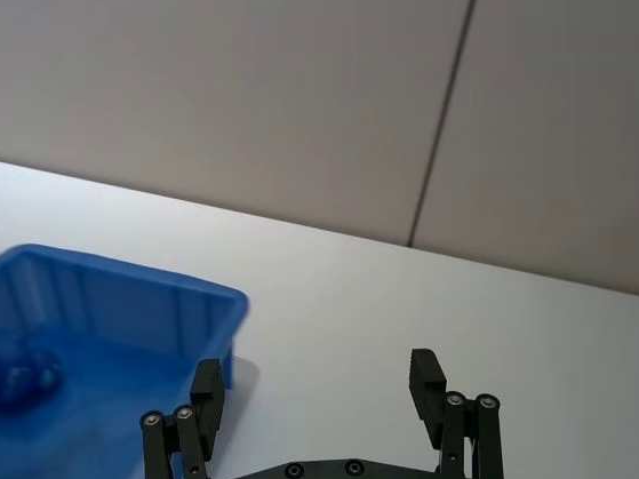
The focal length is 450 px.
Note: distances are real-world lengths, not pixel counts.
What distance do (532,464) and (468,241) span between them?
0.874 feet

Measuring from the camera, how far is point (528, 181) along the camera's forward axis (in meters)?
0.472

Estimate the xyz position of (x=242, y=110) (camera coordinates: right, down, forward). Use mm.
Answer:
(-85, -143, 500)

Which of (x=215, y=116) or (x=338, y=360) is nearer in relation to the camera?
(x=338, y=360)

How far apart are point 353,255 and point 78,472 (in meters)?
0.327

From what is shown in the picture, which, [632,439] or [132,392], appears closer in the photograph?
[132,392]

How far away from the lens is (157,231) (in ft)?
1.602

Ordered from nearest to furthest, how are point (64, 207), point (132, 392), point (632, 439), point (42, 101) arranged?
point (132, 392)
point (632, 439)
point (64, 207)
point (42, 101)

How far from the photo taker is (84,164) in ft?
1.878

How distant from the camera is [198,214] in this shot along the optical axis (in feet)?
1.746

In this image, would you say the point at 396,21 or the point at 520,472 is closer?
the point at 520,472

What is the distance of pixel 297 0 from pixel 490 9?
0.579 ft

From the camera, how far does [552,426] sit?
33.1 centimetres

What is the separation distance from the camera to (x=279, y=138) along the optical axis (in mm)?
506

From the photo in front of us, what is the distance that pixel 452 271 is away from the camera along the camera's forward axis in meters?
0.493

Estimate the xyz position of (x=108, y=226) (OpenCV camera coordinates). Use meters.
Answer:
(-0.231, -0.014, 0.482)

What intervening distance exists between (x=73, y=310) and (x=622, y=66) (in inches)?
19.76

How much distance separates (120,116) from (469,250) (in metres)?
0.441

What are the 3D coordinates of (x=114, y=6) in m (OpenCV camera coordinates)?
(-0.217, -0.247, 0.473)

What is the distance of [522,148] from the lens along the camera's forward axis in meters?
0.458

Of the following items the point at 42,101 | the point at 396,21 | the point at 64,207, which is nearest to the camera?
the point at 396,21

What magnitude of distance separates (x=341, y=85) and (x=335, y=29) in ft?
0.172

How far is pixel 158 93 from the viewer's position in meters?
0.510
